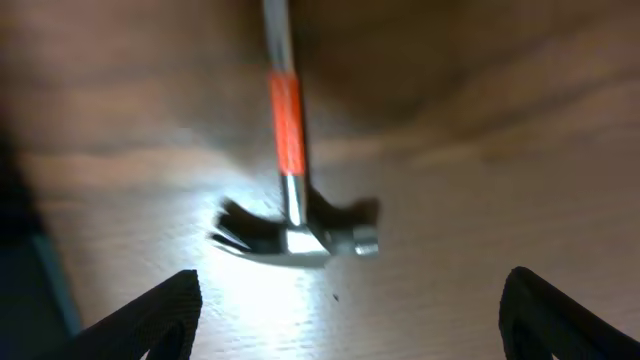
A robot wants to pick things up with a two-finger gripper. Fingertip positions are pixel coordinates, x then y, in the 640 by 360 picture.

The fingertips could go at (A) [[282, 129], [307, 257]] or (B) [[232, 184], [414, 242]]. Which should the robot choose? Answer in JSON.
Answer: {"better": "B", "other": "too_narrow"}

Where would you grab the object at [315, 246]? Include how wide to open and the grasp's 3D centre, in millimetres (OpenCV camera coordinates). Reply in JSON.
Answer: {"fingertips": [[227, 209], [365, 187]], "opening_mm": 58, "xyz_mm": [-9, 8, 135]}

